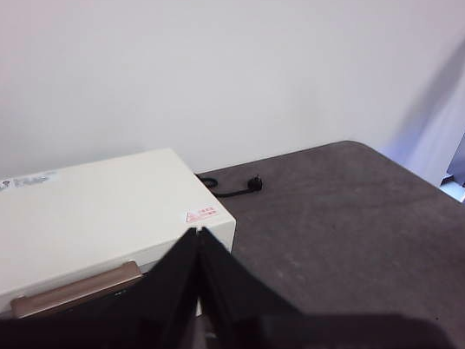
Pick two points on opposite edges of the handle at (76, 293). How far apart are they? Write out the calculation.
True span ≈ 2.5 cm
Endpoints: (73, 282), (80, 303)
Span in the image = √((80 − 73)² + (303 − 282)²) = 22 px
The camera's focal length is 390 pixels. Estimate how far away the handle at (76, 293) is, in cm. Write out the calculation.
Distance = focal length × true span ÷ span in the image = 390 × 2.5 ÷ 22 = 44.3 cm
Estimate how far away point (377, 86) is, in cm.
113.8
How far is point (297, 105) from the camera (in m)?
1.028
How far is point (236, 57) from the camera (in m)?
0.857
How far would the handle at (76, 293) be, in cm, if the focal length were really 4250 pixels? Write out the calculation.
Distance = focal length × true span ÷ span in the image = 4250 × 2.5 ÷ 22 = 483.0 cm
